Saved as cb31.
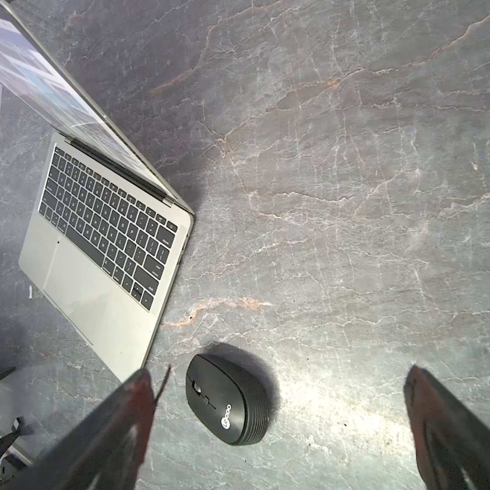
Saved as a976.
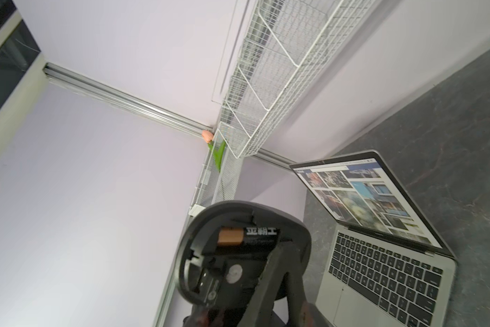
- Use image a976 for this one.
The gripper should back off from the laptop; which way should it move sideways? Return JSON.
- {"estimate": "left"}
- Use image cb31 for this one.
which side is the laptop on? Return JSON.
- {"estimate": "left"}
